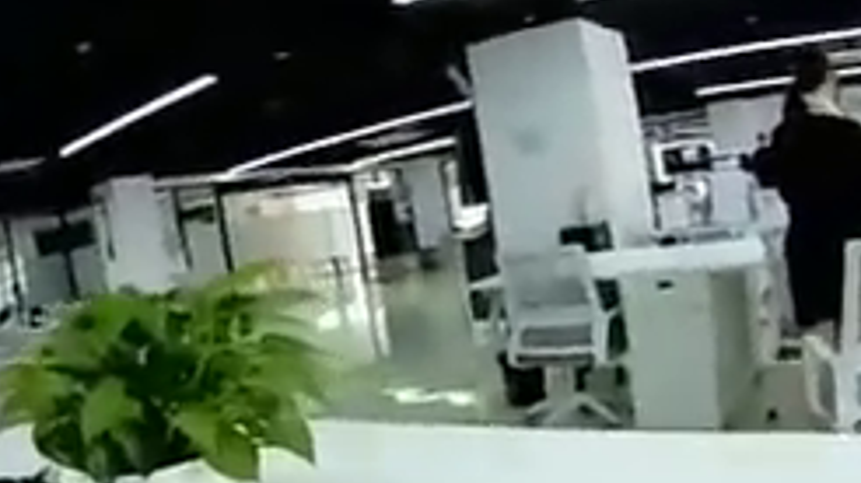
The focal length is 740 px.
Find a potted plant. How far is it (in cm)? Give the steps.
Position in the image: (155, 397)
Edge pixels: (91, 481), (293, 313)
Size in pixels = sqrt((293 - 91)^2 + (481 - 313)^2) = 263 px
True size: about 28.0 cm
Distance = focal length * true size / size in pixels = 740 * 28.0 / 263 = 78.8 cm
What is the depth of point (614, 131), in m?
5.24
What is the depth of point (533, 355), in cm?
345.9
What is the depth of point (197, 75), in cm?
520.5
